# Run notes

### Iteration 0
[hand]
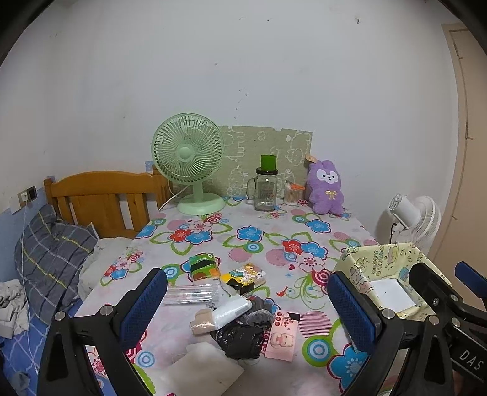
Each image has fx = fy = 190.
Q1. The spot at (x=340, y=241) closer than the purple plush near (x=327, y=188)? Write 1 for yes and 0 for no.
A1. 1


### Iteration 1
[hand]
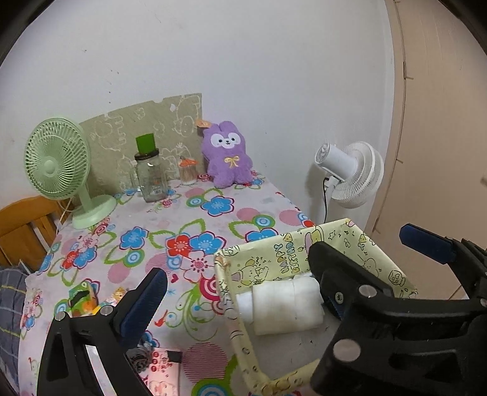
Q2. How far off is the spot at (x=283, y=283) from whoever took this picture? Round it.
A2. 23cm.


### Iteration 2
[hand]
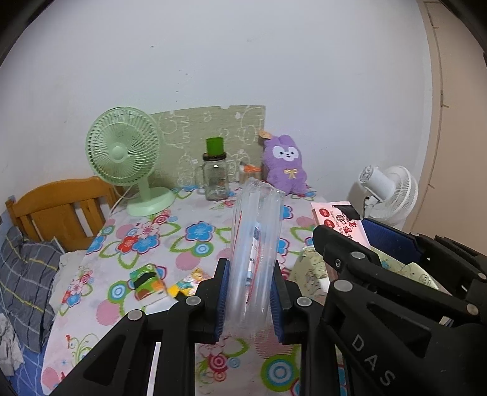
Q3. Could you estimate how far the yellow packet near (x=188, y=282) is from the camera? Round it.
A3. 29cm.

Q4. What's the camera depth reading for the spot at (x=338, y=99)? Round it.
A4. 63cm.

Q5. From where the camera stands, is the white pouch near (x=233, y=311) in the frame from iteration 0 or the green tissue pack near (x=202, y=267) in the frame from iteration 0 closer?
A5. The white pouch.


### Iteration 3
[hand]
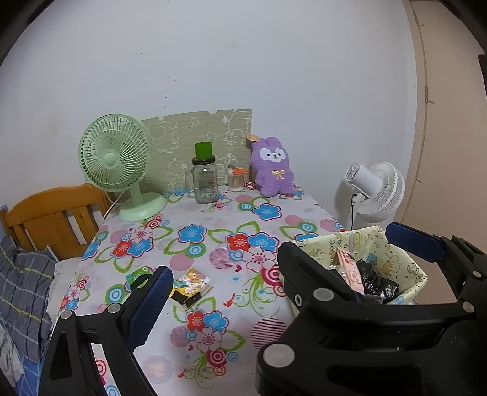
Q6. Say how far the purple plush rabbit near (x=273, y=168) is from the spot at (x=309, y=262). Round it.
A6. 56cm.

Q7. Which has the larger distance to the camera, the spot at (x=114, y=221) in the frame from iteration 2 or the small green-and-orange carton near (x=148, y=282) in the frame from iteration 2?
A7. The spot at (x=114, y=221) in the frame from iteration 2.

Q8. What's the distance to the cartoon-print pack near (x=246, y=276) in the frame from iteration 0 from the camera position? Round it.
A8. 33cm.


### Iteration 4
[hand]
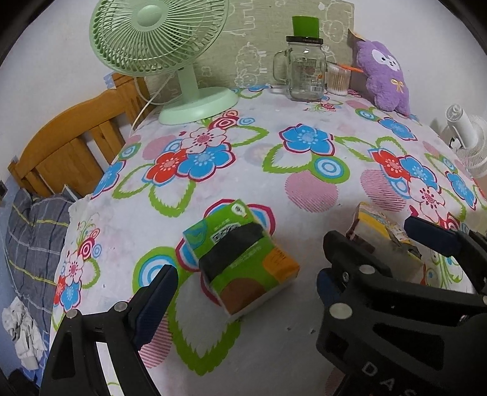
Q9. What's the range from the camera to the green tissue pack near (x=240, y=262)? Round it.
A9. 11cm.

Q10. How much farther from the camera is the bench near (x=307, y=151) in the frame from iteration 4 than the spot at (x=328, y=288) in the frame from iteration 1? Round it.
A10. 15cm.

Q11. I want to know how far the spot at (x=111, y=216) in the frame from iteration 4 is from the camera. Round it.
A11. 19cm.


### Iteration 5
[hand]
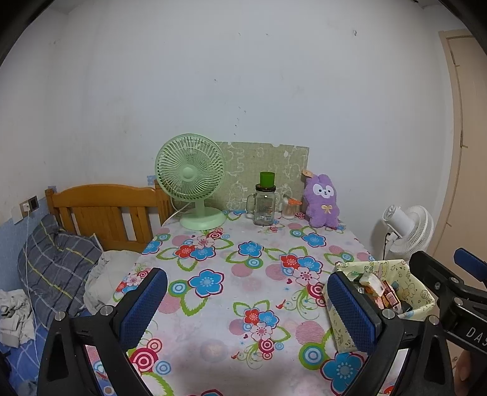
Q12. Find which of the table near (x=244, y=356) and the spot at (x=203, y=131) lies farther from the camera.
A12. The spot at (x=203, y=131).

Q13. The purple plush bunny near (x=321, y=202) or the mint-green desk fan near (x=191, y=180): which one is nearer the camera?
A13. The mint-green desk fan.

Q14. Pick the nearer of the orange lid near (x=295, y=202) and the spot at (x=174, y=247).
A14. The spot at (x=174, y=247).

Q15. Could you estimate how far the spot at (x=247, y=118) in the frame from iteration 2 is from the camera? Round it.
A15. 63cm.

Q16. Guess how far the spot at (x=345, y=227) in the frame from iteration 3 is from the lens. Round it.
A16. 101cm.

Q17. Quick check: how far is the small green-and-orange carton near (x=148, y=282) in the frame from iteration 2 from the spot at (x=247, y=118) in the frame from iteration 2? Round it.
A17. 57cm.

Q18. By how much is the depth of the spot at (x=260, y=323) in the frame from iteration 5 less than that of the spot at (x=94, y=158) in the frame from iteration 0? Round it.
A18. 42cm.

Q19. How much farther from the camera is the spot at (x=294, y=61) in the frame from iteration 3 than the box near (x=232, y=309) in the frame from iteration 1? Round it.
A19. 44cm.

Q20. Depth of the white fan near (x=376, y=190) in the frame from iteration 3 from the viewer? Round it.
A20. 68cm.

